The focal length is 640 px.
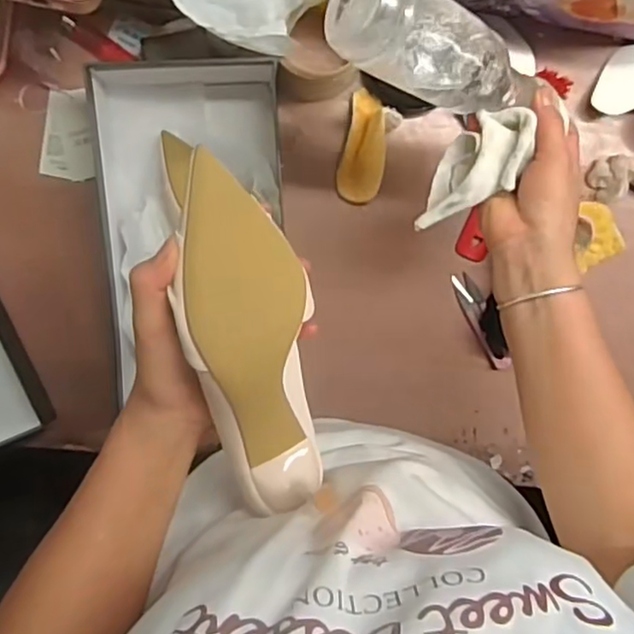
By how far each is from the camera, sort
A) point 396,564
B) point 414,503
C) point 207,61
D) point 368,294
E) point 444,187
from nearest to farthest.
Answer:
point 396,564
point 414,503
point 444,187
point 207,61
point 368,294

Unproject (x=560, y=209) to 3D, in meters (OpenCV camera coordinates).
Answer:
(0.164, -0.072, 0.434)

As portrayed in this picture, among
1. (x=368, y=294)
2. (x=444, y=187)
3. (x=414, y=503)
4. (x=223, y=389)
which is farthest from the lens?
(x=368, y=294)

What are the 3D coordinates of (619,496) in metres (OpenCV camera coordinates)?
(0.189, 0.112, 0.402)

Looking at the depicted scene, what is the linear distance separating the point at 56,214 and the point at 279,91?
0.784 feet

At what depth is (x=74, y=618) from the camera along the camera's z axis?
1.185 ft

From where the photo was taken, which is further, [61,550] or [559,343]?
[559,343]

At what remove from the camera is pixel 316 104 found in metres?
0.607

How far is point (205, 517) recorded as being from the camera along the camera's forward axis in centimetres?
45.6

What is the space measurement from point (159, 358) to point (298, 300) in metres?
0.085

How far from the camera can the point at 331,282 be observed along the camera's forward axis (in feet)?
2.163

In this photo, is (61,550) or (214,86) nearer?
(61,550)

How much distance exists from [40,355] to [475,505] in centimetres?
42.6

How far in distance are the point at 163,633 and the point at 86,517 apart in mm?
125

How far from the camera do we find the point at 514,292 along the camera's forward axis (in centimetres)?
44.6

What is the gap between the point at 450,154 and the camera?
1.507 ft

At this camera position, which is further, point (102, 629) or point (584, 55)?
point (584, 55)

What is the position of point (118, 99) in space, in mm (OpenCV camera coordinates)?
(-174, -190, 564)

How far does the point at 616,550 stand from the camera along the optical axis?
0.394 meters

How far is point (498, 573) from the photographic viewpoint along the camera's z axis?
290 millimetres

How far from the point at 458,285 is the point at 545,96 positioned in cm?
22.8

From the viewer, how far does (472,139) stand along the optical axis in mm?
446

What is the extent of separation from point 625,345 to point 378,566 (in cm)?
48.1
